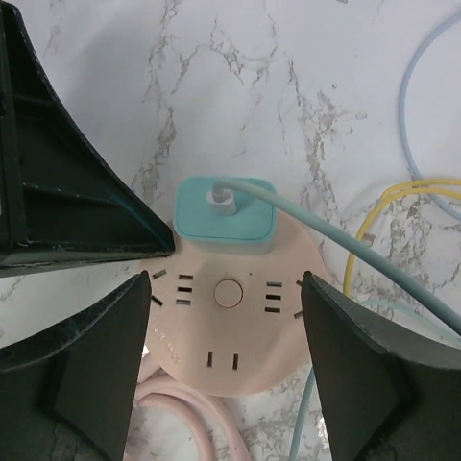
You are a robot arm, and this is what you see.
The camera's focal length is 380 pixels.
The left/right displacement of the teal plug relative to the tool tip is 8 millimetres right.
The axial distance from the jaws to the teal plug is 17 millimetres.
